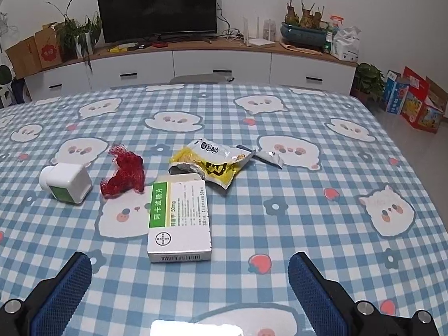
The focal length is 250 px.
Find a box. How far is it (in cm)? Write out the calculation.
Pixel: (178, 218)
Opposite edges: (149, 219), (208, 216)
Size in pixels = √((208 - 149)² + (219 - 216)²) = 59 px
Physical size ≈ 6.0 cm
Depth = focal length × physical size / size in pixels = 250 × 6.0 / 59 = 25.4 cm
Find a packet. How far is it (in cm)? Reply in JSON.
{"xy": [216, 163], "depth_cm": 32.3}
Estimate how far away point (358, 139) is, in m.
0.370
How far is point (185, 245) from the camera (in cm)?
22.5
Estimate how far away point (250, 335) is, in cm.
18.0
